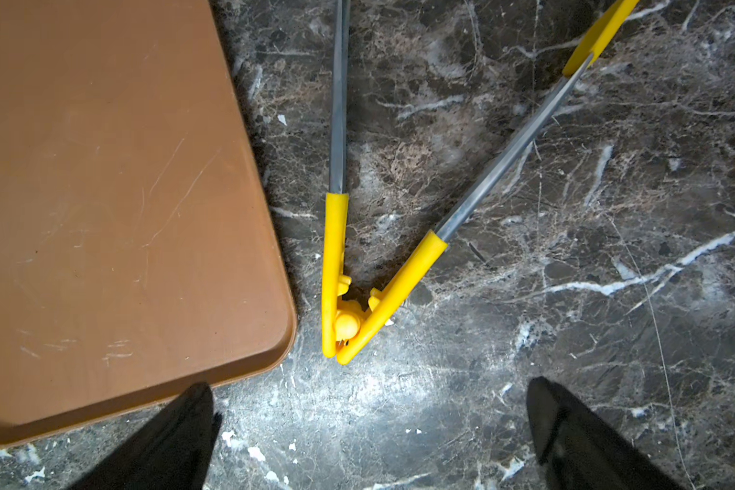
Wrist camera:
The remaining forward travel before the fingers are even with the brown tray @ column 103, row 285 is 13 centimeters.
Compared with the jaws, the brown tray is off to the left.
